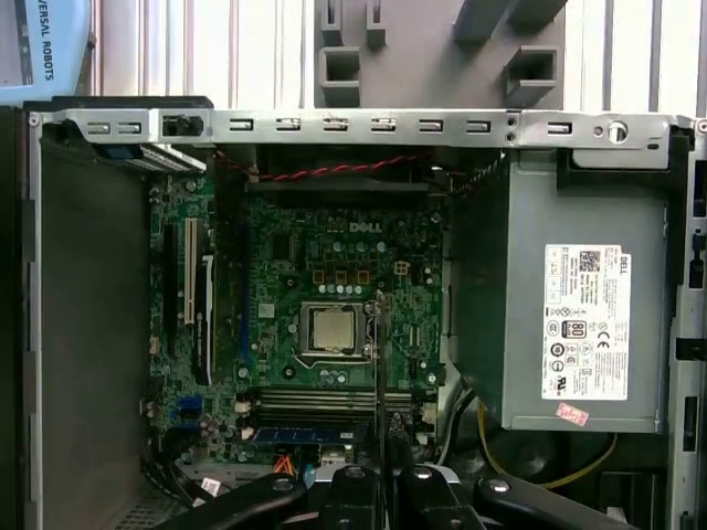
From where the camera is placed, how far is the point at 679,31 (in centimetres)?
35.8

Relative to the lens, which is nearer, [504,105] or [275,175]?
[275,175]

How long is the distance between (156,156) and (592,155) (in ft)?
0.868

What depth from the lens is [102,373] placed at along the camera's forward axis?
0.307m

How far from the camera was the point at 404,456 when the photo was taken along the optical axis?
0.132m

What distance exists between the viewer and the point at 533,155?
21.3cm

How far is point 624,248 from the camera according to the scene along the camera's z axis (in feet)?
0.705

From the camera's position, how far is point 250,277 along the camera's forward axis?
1.195ft

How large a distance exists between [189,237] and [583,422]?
0.297 metres

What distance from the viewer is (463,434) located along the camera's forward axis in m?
0.372

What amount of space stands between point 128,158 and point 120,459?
0.229 m

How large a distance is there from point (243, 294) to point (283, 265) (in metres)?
0.040

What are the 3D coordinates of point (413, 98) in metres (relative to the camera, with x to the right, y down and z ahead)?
(0.051, -0.143, 0.363)

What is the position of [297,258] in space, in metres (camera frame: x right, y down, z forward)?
(-0.045, -0.010, 0.362)

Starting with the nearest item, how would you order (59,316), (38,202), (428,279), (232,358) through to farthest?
(38,202), (59,316), (232,358), (428,279)

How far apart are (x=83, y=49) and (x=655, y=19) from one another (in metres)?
0.468

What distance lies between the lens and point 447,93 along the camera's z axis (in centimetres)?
36.2

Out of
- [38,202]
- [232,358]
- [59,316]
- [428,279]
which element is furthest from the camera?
[428,279]

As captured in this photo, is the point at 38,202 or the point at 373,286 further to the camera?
the point at 373,286

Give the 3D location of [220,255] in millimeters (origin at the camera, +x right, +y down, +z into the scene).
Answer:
(-90, -11, 299)

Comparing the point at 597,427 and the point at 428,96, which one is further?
the point at 428,96

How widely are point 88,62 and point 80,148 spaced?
151mm

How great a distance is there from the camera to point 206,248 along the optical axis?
35.3 centimetres
